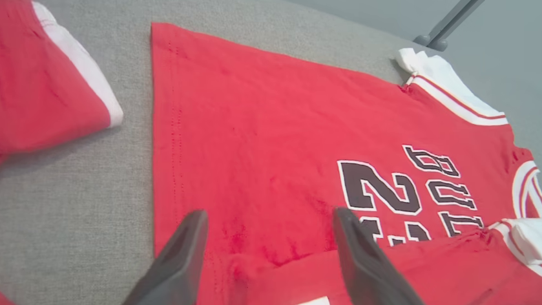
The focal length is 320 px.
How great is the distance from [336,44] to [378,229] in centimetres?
22.2

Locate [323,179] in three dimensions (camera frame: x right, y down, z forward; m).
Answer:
(0.040, 0.021, 0.236)

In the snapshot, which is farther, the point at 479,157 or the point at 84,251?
the point at 479,157

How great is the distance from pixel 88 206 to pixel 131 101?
0.077 meters

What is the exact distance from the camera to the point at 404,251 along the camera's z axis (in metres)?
0.226

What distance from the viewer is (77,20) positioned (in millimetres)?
238

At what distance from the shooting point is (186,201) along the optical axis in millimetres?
187

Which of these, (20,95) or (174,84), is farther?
(174,84)

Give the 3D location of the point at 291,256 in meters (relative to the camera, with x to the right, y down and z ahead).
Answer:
(0.013, 0.066, 0.195)

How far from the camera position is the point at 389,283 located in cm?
6.9

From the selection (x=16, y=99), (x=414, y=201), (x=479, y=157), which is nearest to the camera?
(x=16, y=99)

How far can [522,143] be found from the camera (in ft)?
1.454

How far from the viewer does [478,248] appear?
0.258 metres

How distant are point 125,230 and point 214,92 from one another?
11.8 centimetres

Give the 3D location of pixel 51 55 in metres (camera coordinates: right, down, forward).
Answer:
(-0.117, -0.051, 0.176)

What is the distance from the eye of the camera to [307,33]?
35.7 centimetres

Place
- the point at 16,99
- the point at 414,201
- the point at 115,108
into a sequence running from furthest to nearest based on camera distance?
the point at 414,201 → the point at 115,108 → the point at 16,99

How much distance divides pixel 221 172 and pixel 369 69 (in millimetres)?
231

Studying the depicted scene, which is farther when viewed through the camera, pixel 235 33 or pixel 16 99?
pixel 235 33

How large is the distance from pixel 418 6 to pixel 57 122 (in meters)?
0.795

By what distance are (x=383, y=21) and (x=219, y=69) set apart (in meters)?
0.639

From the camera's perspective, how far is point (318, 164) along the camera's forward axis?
24.2cm

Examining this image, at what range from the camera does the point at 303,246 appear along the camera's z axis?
202mm
